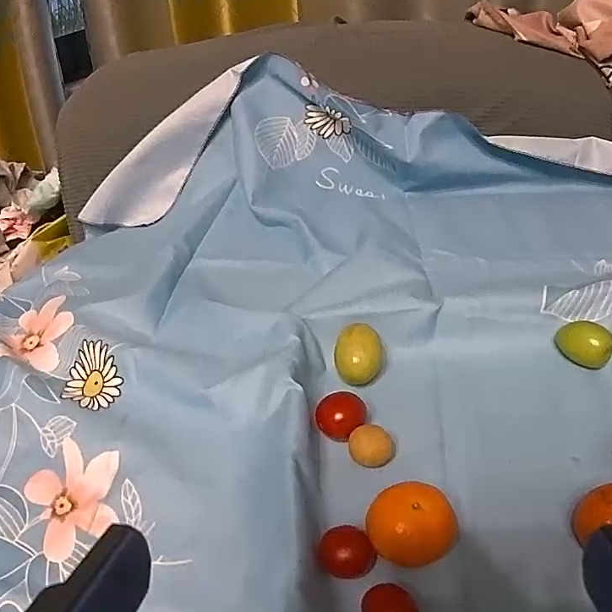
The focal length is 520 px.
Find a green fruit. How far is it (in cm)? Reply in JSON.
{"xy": [358, 354], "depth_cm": 35.4}
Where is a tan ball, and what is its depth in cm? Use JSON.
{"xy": [371, 445], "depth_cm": 30.8}
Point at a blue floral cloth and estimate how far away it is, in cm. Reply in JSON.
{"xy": [439, 236], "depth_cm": 51.4}
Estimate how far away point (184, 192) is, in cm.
58.1
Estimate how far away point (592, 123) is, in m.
0.59
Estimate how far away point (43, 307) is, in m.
0.43
